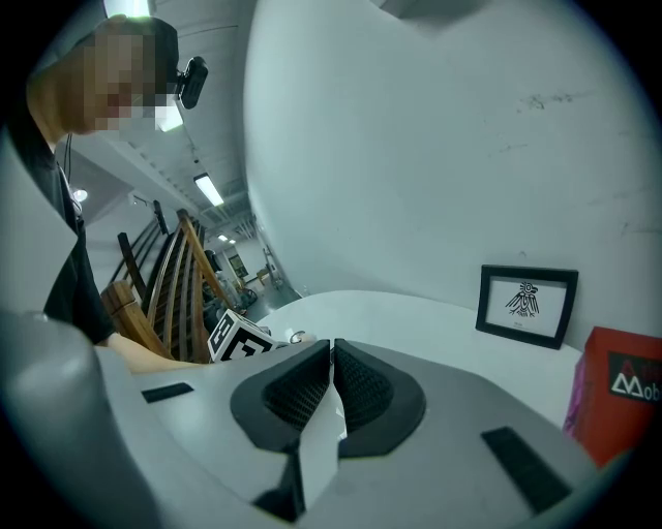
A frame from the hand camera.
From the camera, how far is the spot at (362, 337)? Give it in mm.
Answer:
326 mm.
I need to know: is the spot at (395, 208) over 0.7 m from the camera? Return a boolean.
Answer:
False
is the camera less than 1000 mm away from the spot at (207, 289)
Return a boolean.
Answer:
False
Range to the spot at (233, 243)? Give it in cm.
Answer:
373.9 cm.
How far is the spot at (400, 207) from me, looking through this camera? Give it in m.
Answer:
0.300 m.
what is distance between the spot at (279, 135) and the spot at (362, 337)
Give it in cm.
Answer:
86.8 cm.
